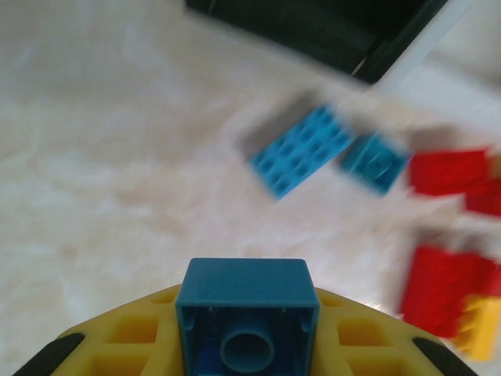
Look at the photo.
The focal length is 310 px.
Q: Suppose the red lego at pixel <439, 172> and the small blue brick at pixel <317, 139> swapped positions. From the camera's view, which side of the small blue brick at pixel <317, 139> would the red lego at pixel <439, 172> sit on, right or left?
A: left
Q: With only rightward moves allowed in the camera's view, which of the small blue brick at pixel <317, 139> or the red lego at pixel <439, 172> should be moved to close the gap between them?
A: the small blue brick
